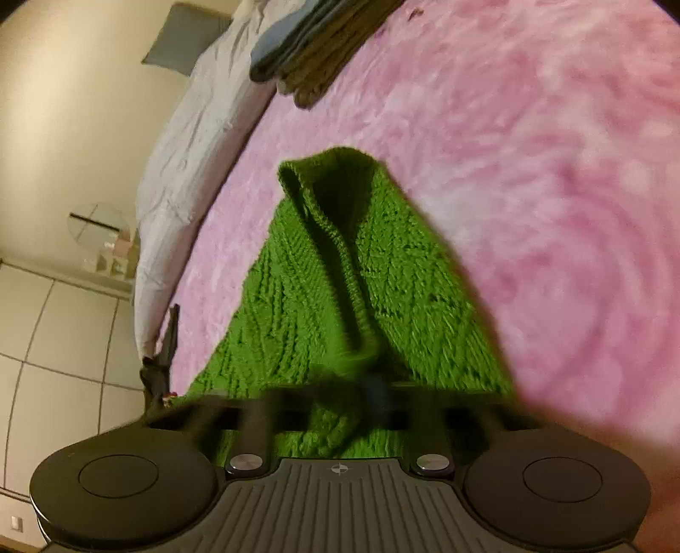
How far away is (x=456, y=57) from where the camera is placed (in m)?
0.187

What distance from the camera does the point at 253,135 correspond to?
0.683m

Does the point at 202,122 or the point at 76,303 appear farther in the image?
the point at 76,303

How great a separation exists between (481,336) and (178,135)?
1.503 metres

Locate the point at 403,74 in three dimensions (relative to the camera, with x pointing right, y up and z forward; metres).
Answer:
(0.058, 0.206, 0.243)

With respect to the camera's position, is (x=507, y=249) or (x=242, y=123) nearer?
(x=507, y=249)

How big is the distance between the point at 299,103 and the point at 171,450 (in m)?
0.494

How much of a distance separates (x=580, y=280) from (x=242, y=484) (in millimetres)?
134

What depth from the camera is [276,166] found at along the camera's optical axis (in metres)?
0.483

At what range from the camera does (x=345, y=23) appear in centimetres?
31.2

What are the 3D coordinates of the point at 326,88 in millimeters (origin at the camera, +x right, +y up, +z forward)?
(-22, 305, 400)

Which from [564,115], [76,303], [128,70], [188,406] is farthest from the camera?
[76,303]

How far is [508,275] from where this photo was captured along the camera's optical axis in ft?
0.442

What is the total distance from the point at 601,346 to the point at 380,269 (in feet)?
0.392

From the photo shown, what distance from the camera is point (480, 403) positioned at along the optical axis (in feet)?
0.269

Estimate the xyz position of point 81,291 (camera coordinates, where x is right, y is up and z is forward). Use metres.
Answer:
(-2.052, 0.022, 1.894)

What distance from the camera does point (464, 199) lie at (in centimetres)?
16.7

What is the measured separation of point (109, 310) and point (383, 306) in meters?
2.561

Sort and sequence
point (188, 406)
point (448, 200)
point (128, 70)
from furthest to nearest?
point (128, 70)
point (448, 200)
point (188, 406)

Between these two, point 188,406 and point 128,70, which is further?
point 128,70

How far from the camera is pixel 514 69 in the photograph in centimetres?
14.2

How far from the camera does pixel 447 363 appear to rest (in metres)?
0.126

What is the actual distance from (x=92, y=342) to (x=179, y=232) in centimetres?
161.1
